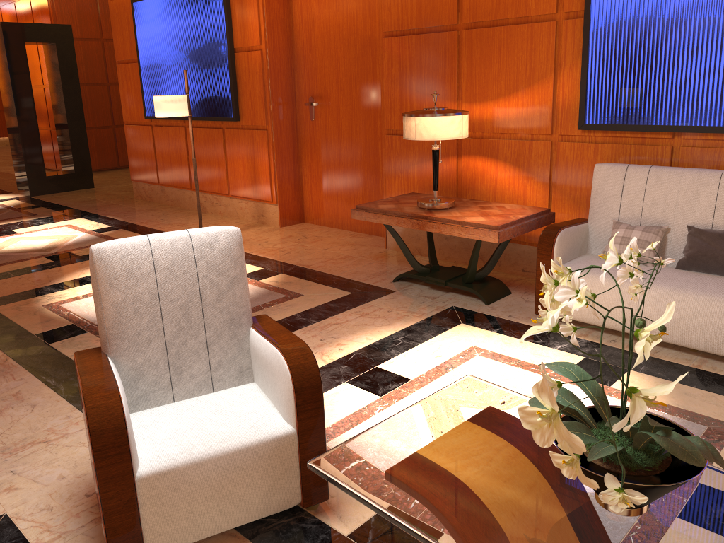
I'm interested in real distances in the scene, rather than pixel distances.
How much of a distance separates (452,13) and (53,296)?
145 inches

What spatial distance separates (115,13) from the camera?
26.8 ft

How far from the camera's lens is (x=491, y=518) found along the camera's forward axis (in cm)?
145

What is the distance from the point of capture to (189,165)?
7744 millimetres

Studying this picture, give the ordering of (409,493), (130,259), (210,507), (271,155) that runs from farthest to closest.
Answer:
(271,155), (130,259), (210,507), (409,493)

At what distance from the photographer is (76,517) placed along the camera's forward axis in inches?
88.8

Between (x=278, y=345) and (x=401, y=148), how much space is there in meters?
3.41

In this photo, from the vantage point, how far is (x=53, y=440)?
109 inches

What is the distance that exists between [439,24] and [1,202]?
7.22 meters

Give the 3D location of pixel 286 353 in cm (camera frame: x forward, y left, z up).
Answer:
(214, 26, -37)

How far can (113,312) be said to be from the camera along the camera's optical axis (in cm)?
219

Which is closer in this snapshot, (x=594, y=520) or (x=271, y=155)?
(x=594, y=520)

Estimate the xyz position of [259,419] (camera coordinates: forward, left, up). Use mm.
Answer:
(2148, 353, -594)

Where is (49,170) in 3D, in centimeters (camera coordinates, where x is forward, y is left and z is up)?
(1263, 629, 153)

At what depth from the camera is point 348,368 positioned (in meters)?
3.37

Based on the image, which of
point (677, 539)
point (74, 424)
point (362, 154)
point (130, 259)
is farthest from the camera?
point (362, 154)

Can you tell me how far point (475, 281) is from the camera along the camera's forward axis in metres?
4.43

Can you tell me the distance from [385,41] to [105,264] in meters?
3.68

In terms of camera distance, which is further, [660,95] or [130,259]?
[660,95]

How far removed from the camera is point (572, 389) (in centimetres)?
305

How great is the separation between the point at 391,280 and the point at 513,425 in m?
3.03

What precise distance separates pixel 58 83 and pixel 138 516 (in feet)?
30.4

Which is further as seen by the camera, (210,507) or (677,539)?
(210,507)
